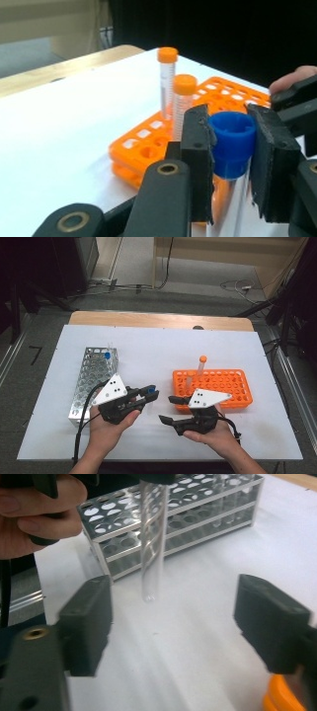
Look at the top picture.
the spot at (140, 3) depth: 1424 mm
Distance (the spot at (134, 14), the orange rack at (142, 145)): 1304 mm
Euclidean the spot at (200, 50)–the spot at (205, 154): 1283 mm
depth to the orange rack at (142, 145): 282 mm
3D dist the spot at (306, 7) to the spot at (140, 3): 838 mm
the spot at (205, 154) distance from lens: 79 mm
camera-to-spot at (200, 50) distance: 1301 mm
